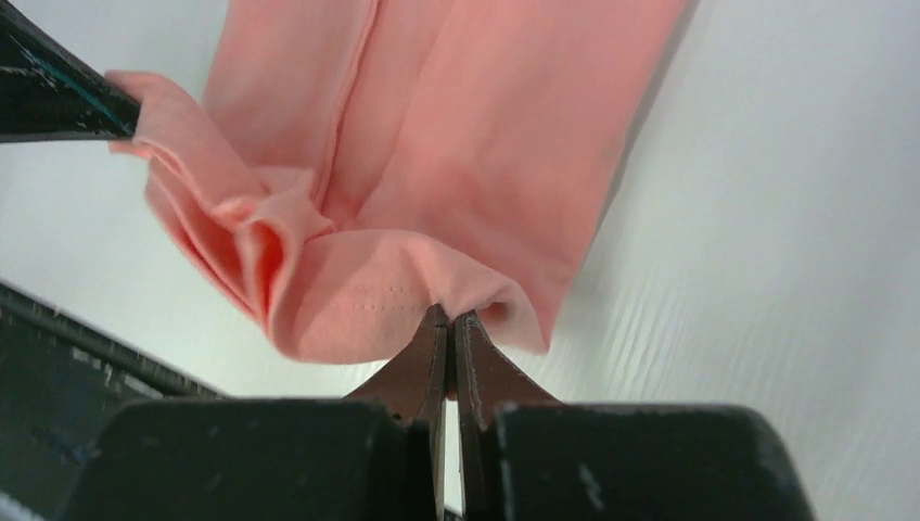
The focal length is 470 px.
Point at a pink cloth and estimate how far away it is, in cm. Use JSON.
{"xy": [381, 176], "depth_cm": 23.6}
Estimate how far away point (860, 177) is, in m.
0.188
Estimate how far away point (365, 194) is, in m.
0.239
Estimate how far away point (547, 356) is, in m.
0.222
